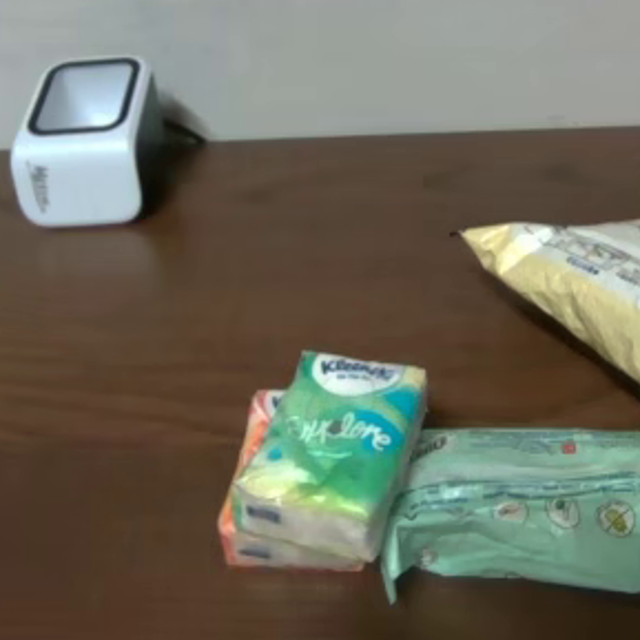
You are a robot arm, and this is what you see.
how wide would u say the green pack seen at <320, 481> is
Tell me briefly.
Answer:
The span of the green pack seen at <320, 481> from edge to edge is 5.0 cm.
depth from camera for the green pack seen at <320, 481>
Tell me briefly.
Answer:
The distance from the camera to the green pack seen at <320, 481> is 24.1 cm.
